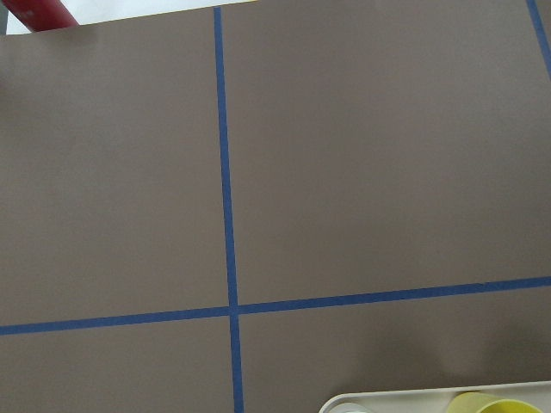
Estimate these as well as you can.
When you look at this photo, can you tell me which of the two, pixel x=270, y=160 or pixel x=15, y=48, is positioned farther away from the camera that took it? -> pixel x=15, y=48
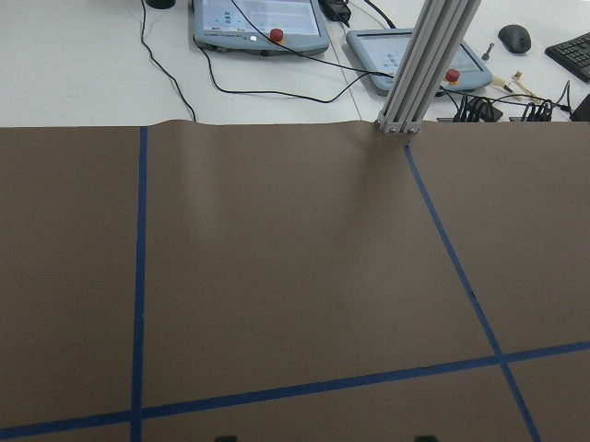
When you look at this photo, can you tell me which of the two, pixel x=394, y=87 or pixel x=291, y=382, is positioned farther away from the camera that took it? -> pixel x=394, y=87
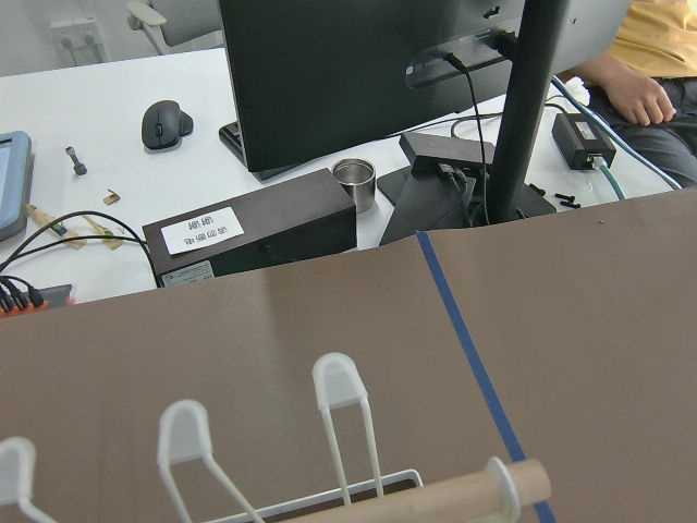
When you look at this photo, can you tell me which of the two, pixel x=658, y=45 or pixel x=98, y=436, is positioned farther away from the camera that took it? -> pixel x=658, y=45
